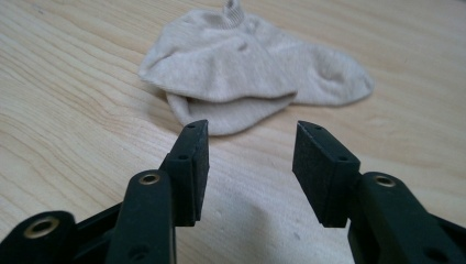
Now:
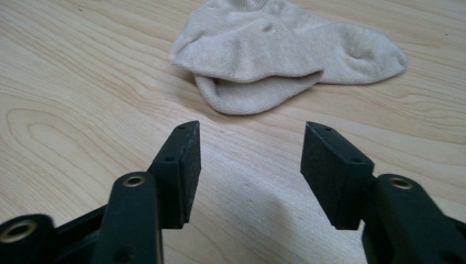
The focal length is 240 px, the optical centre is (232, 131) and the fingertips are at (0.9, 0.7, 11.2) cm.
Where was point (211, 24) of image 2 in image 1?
[185, 40]
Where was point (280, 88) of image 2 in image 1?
[254, 108]
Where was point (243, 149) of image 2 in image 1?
[216, 171]
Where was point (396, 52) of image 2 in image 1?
[363, 75]
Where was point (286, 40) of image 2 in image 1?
[261, 60]
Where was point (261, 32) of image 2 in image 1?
[236, 51]
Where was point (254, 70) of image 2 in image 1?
[228, 90]
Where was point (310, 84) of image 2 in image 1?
[284, 104]
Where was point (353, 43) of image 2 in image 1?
[324, 65]
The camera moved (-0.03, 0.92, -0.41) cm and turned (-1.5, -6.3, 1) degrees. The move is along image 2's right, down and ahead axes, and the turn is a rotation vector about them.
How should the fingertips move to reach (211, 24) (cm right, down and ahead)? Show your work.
In image 1: (185, 40)
Lens distortion: small
With the camera's turn undone = (185, 40) rotated by (1.5, 6.3, -1) degrees = (210, 35)
Parallax in y = 35 - 24 = 11 px
Pixels from centre = 35 - 131 = -96 px
Depth = (focal length * move down - pixels from centre * move ahead) / parallax = (240 * 0.92 - (-96) * (-0.41)) / 11 = (220.8 - 39.36) / 11 = 181.44 / 11 = 16.5 cm
Right of the camera: about -1.4 cm
Down from the camera: about -7.5 cm
Offset = (right, down, depth) - fingertips = (-1.4, -7.5, 16.5) - (0.9, 0.7, 11.2) = (-2.3, -8.2, 5.3) cm
Would the fingertips close on that exact spot? no
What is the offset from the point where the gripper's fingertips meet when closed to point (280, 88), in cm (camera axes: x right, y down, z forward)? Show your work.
In image 1: (254, 108)
Lens distortion: small
With the camera's turn undone = (254, 108) rotated by (1.5, 6.3, -1) degrees = (281, 101)
Parallax in y = 101 - 88 = 13 px
Pixels from centre = 101 - 131 = -30 px
Depth = (focal length * move down - pixels from centre * move ahead) / parallax = (240 * 0.92 - (-30) * (-0.41)) / 13 = (220.8 - 12.3) / 13 = 208.5 / 13 = 16.0 cm
Right of the camera = (x - centre x) * depth / focal length = (280 - 232) * 16.0 / 240 = 3.2 cm
Down from the camera = (y - centre y) * depth / focal length = (88 - 131) * 16.0 / 240 = -2.9 cm
Offset = (right, down, depth) - fingertips = (3.2, -2.9, 16.0) - (0.9, 0.7, 11.2) = (2.3, -3.6, 4.8) cm
Would the fingertips close on that exact spot? no
